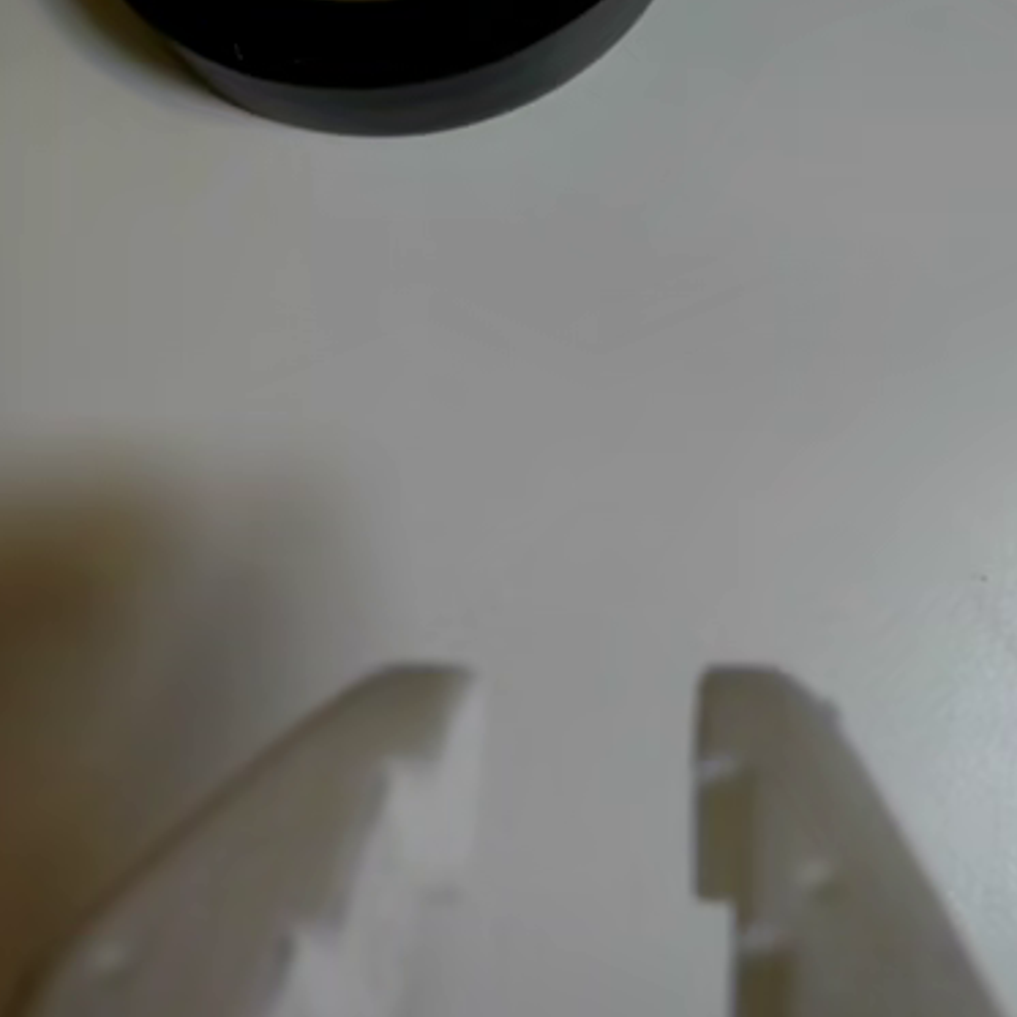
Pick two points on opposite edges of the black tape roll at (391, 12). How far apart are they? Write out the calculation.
Actual span ≈ 11.4 cm
Edges: (134, 12), (642, 12)
Span in pixels = 642 − 134 = 508 px
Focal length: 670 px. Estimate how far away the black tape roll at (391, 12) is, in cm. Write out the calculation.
Distance from the camera = focal length × actual span ÷ span in pixels = 670 × 11.4 ÷ 508 = 15.0 cm
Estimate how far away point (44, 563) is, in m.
0.15
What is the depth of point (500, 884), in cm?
14.3
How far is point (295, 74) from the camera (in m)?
0.15
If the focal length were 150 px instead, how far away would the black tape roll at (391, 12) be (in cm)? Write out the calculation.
Distance from the camera = focal length × actual span ÷ span in pixels = 150 × 11.4 ÷ 508 = 3.4 cm
